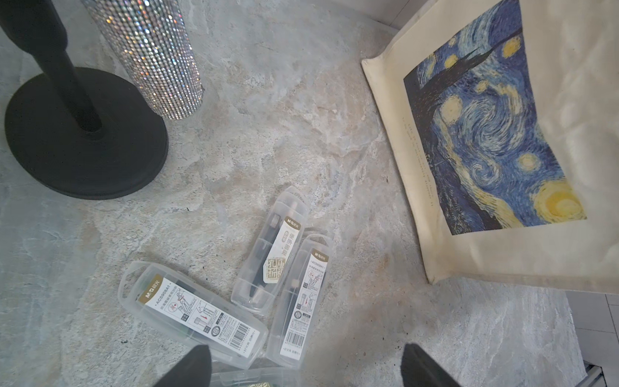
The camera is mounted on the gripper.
Is the spot at (293,82) more distant from the camera than 30 in? (yes/no)
Answer:
no
Is the distance from the camera to the spot at (513,247) greater than the distance to the spot at (576,162)? (yes/no)
Answer:
yes
From the viewpoint of this shot, is the spot at (340,159) under 7 in away? (yes/no)
Answer:
no
